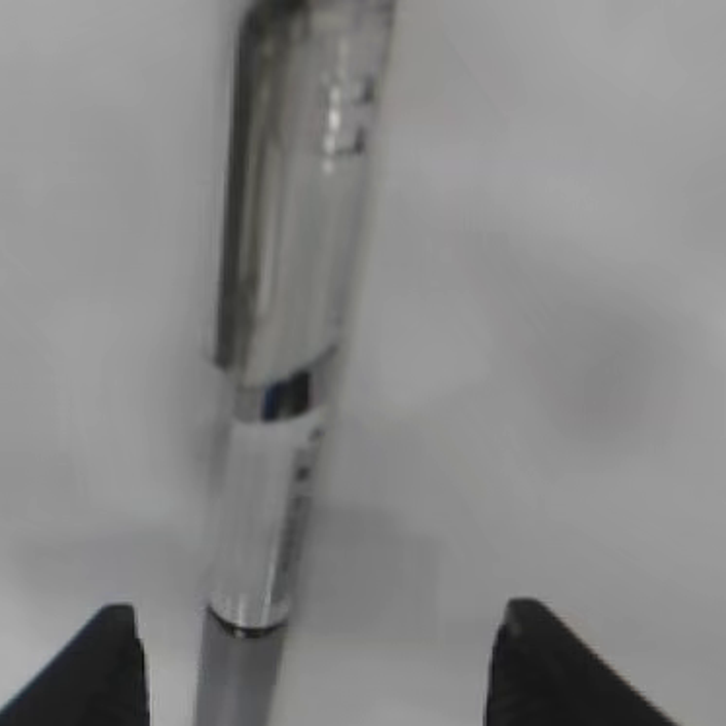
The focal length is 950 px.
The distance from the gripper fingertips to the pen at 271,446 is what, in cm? 2.4 cm.
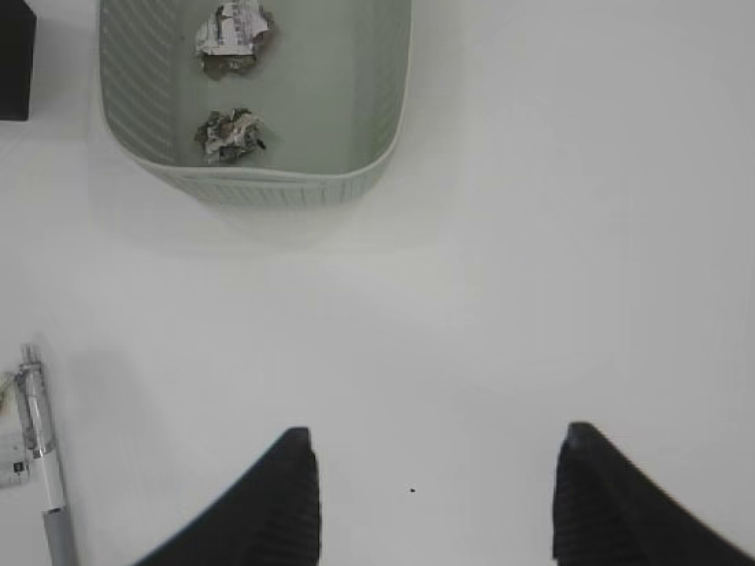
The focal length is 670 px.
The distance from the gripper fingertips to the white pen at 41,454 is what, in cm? 35.0 cm.
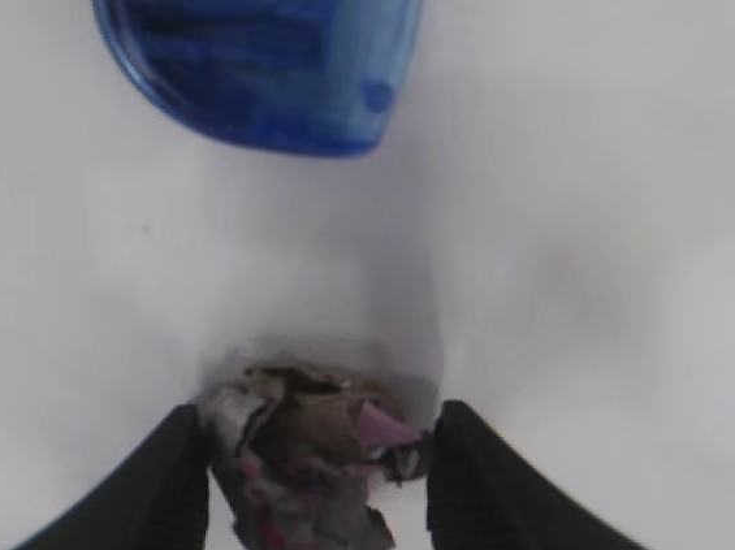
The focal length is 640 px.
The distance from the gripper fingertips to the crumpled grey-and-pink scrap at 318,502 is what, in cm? 2.1 cm.
